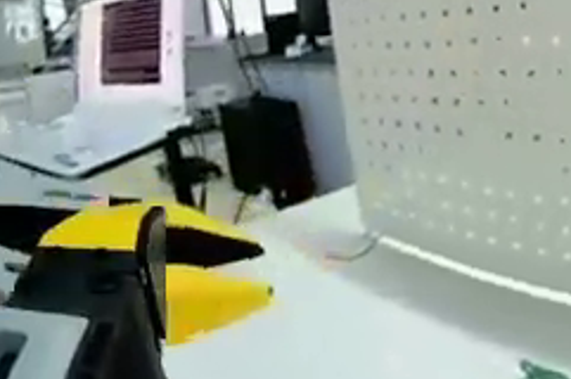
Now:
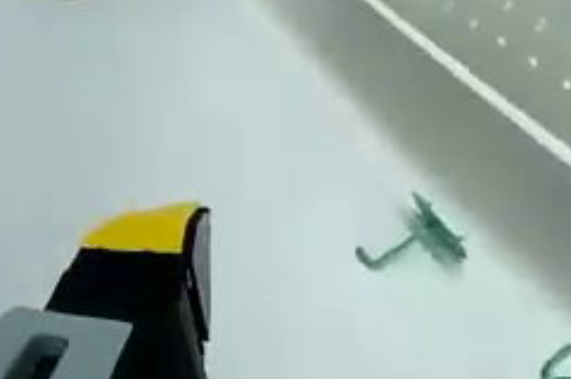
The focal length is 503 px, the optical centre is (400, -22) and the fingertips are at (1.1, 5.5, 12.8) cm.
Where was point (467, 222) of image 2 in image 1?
[562, 366]
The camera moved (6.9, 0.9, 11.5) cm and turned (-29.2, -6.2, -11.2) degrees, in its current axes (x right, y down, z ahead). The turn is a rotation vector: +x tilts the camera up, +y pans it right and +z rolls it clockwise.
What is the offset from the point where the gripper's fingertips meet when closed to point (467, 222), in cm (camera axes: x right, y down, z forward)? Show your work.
In image 1: (562, 366)
Lens distortion: too large to triangulate
Estimated depth ≈ 23.6 cm
Right of the camera ≈ 3.4 cm
Down from the camera ≈ 12.6 cm
From the fingertips = (right, down, depth) - fingertips = (3.4, 12.6, 23.6) - (1.1, 5.5, 12.8) = (2.3, 7.1, 10.8) cm
Between the fingers? no
